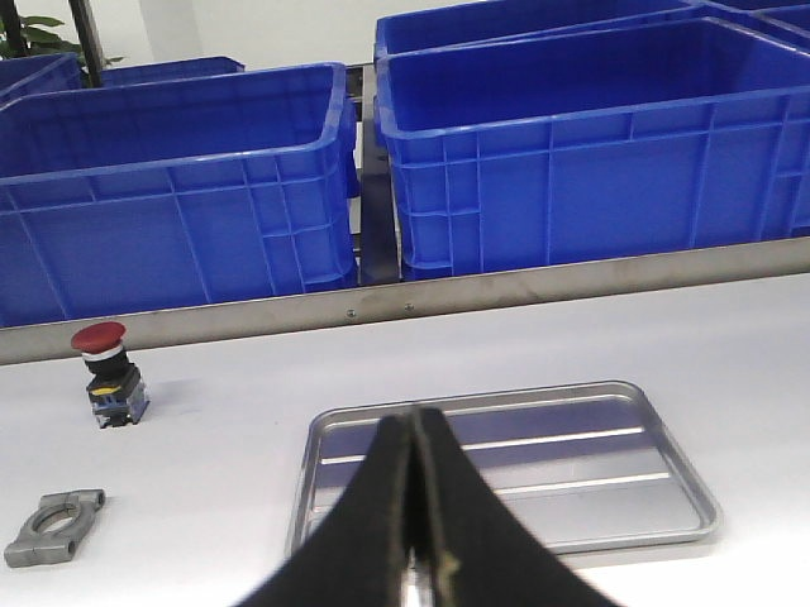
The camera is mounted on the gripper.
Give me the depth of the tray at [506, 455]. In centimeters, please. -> 40.7 centimeters or so.
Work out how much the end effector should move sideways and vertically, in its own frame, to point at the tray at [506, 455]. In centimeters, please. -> Move the gripper 6.4 centimeters to the right and 17.3 centimeters down.
